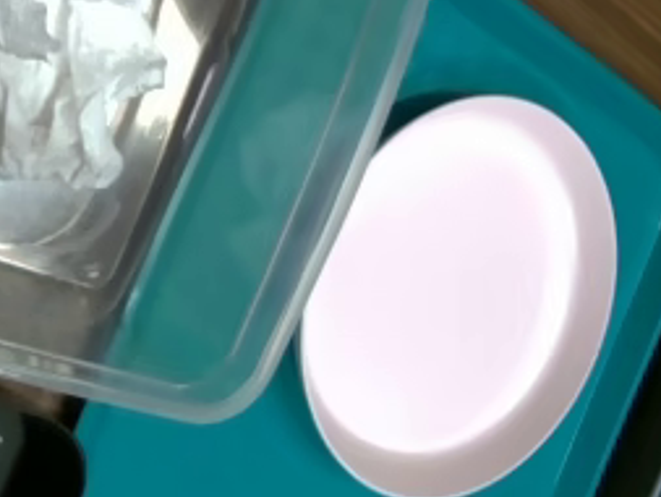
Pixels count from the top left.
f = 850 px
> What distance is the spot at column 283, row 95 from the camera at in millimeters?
The spot at column 283, row 95 sits about 295 millimetres away.
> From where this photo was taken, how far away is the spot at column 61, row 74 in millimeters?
The camera is 254 millimetres from the spot at column 61, row 74.
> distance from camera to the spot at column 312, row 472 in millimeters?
The depth is 385 millimetres.
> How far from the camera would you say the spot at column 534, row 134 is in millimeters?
The spot at column 534, row 134 sits about 405 millimetres away.
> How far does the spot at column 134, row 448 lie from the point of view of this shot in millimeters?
The spot at column 134, row 448 sits about 331 millimetres away.
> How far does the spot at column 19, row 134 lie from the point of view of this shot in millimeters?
It's 253 millimetres away.
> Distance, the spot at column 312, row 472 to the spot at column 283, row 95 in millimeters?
It comes to 178 millimetres.
